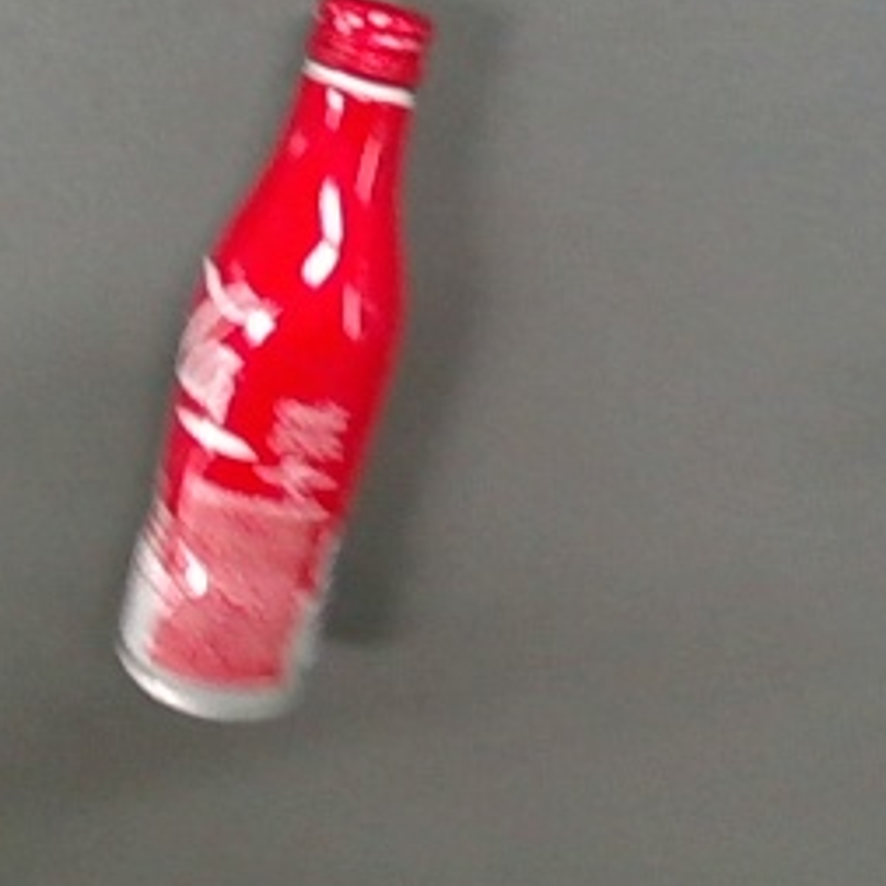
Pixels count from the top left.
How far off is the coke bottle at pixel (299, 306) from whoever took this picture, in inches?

Approx. 12.7 inches

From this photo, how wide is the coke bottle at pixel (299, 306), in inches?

Approx. 2.0 inches

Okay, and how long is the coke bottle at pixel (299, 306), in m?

Approx. 0.184 metres

